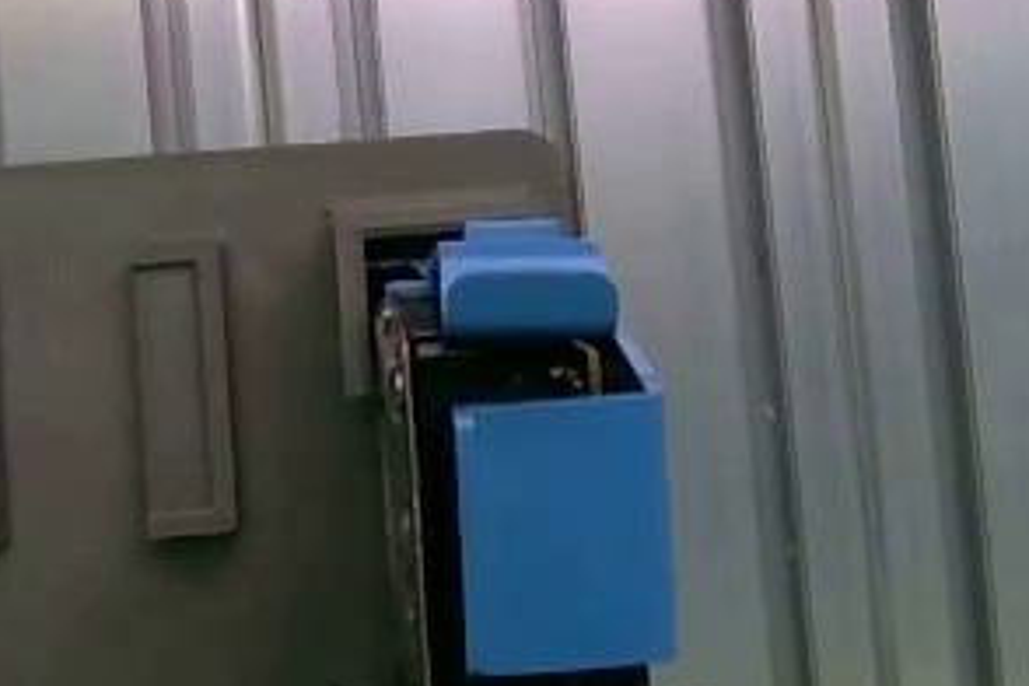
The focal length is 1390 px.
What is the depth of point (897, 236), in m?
0.297
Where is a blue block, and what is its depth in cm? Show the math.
Position in the image: (558, 477)
Edges: (557, 401), (573, 670)
Apparent span = √((573 − 557)² + (670 − 401)²) = 269 px
Actual span ≈ 2.5 cm
Distance = focal length × actual span ÷ apparent span = 1390 × 2.5 ÷ 269 = 12.9 cm
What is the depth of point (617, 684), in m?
0.135
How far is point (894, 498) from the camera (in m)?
0.296
